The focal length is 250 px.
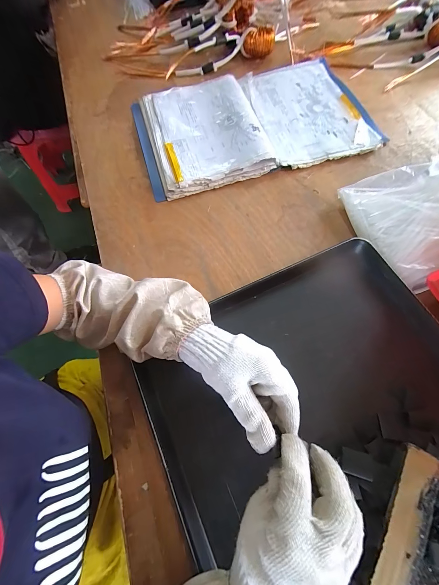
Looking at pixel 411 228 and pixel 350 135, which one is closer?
pixel 411 228

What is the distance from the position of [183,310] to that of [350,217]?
332mm

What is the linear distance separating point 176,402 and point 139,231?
11.45 inches

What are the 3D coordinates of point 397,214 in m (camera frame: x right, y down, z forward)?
(0.280, -0.123, 0.396)

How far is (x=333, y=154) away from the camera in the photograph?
489 millimetres

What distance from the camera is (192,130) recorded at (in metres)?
0.524

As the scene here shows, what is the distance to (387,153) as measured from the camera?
0.495 m

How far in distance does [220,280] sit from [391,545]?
0.352 metres

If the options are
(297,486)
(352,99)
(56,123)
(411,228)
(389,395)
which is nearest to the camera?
(297,486)

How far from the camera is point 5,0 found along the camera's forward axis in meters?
0.646

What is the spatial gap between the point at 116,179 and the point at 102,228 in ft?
0.413

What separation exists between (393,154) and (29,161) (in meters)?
1.329

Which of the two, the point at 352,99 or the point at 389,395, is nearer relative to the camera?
the point at 389,395

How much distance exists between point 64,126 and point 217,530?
1.337 metres

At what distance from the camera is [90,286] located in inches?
12.72

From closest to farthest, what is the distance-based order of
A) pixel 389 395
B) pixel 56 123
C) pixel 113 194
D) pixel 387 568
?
1. pixel 387 568
2. pixel 389 395
3. pixel 113 194
4. pixel 56 123

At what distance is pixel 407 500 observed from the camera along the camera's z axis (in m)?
0.259

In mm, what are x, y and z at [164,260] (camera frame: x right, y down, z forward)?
(-92, -54, 424)

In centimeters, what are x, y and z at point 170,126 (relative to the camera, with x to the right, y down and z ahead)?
(-10.1, -34.3, 52.1)

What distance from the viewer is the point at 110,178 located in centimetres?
50.4

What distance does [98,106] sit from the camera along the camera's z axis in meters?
0.585

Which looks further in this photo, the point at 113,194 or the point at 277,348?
the point at 113,194

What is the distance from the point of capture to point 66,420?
256mm
